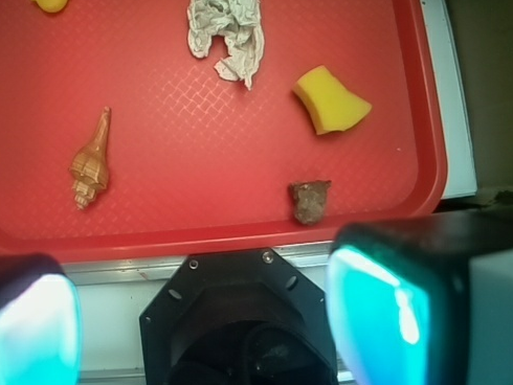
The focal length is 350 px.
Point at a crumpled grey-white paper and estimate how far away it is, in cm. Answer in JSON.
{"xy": [225, 27], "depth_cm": 30.9}
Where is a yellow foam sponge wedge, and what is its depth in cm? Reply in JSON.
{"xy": [329, 102], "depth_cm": 29.6}
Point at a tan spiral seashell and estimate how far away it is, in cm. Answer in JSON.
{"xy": [91, 163], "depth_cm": 28.8}
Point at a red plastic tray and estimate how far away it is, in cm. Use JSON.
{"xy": [201, 238], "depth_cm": 28.7}
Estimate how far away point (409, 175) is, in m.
0.307
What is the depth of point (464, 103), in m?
0.313
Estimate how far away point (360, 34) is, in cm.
31.9
